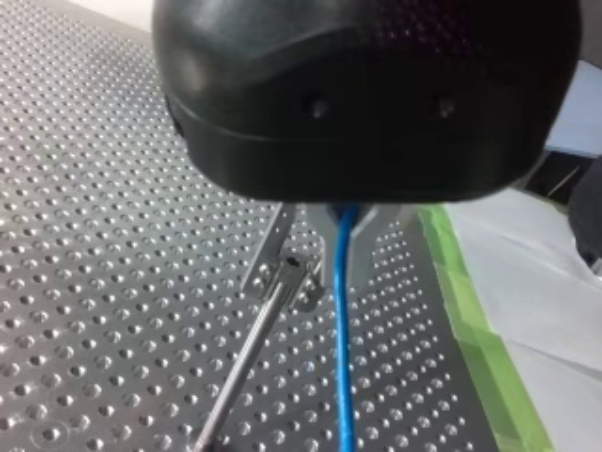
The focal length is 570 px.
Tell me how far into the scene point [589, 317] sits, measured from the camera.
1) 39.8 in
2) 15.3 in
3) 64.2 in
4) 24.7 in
4)
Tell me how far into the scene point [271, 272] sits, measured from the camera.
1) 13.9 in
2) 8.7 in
2)
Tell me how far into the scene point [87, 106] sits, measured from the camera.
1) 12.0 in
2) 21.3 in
2)
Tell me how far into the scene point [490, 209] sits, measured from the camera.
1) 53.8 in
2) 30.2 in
2)
